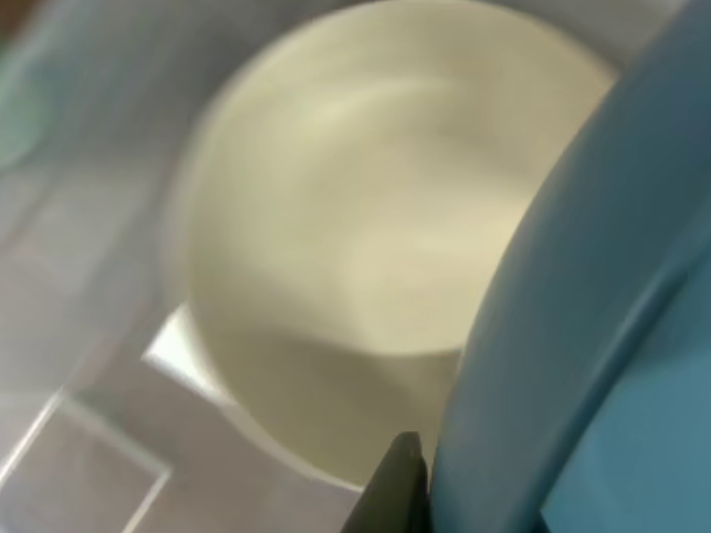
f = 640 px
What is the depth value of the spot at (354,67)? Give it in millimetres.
284 millimetres from the camera.
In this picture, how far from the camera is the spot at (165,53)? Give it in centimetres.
Approximately 34.4 centimetres.
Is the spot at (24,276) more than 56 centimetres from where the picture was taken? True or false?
false
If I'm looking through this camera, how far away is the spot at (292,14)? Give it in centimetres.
That's 33.7 centimetres.
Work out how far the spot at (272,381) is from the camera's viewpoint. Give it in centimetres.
It's roughly 27.9 centimetres from the lens.
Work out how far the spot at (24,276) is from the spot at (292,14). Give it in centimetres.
Close to 19.3 centimetres.
